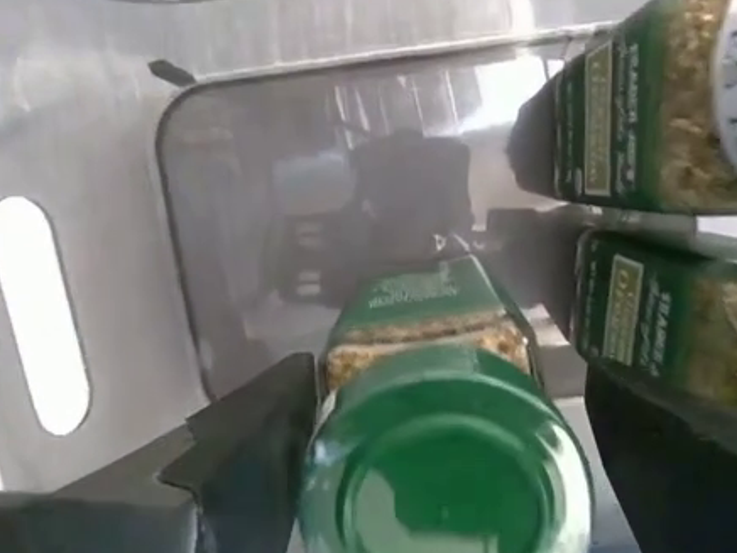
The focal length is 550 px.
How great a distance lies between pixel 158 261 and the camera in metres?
0.194

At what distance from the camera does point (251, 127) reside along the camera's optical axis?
184 mm

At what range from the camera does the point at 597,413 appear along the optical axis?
9.9 cm

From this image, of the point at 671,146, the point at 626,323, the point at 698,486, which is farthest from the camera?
the point at 626,323

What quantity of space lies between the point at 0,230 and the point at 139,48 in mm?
80

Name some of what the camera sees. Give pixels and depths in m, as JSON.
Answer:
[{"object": "upright green-lidded jar", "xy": [445, 482], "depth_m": 0.074}]

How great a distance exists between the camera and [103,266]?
0.197m

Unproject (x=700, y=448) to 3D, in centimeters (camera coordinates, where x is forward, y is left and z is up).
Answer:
(6.9, -4.4, -2.3)

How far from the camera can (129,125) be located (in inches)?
7.43

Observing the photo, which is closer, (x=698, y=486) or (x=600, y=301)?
(x=698, y=486)

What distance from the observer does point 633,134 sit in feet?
0.362

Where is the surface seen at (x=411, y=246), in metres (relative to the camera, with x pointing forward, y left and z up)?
(0.185, -0.015, 0.010)

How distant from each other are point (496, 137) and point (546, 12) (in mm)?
41

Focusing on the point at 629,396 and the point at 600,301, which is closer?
the point at 629,396

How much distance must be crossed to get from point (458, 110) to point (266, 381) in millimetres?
120

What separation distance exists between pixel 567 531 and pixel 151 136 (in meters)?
0.174

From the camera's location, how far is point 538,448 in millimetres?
72

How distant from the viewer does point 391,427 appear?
0.074m
